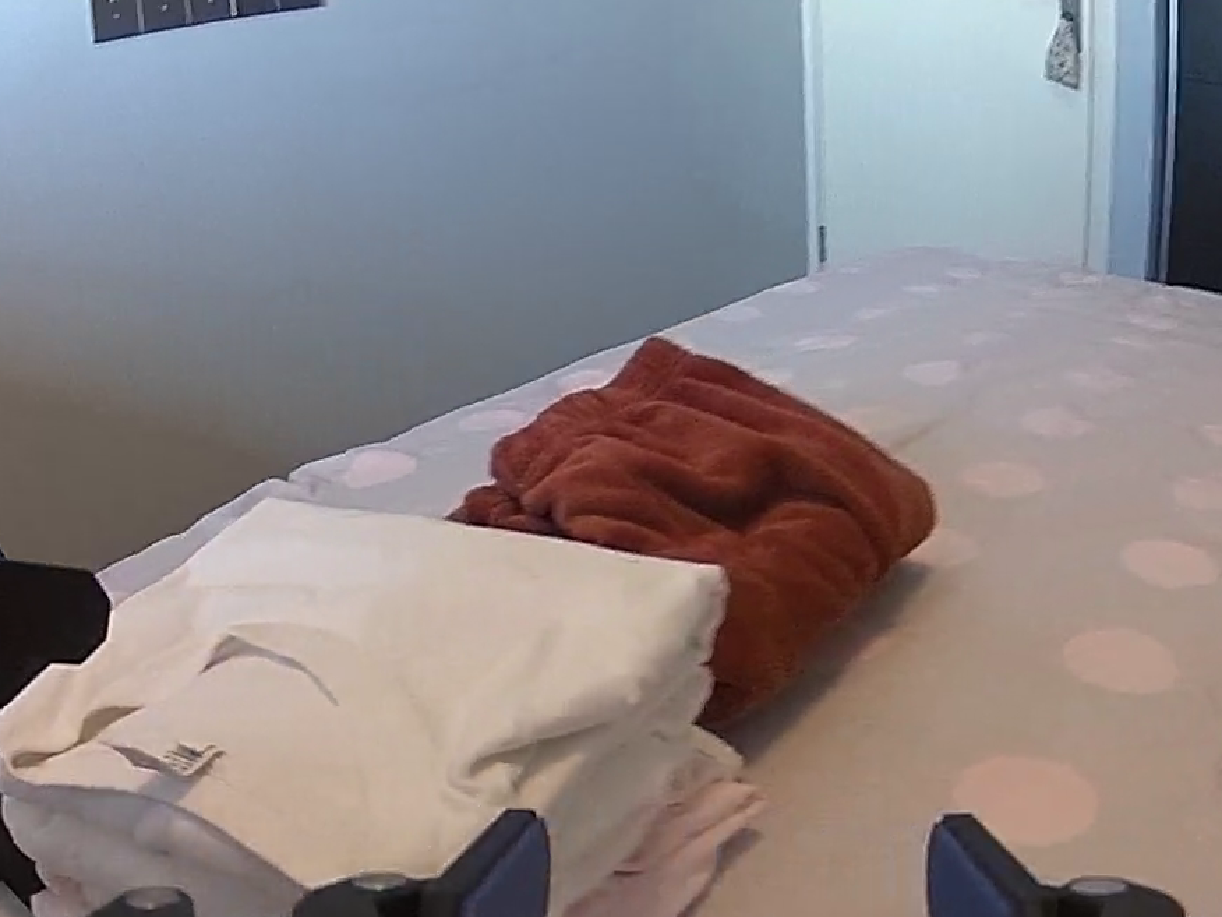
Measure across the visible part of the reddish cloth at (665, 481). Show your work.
Actual size ≈ 21.6 cm
Opposite edges: (564, 398), (839, 622)
Size in the image = sqrt((839 - 564)^2 + (622 - 398)^2) = 355 px
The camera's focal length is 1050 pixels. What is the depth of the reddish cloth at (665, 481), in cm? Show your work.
Depth = focal length * actual size / size in the image = 1050 * 21.6 / 355 = 63.9 cm
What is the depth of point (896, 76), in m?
2.561
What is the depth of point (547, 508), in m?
0.593
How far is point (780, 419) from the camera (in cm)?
65.1
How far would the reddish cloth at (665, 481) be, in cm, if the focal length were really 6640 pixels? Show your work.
Depth = focal length * actual size / size in the image = 6640 * 21.6 / 355 = 404.0 cm
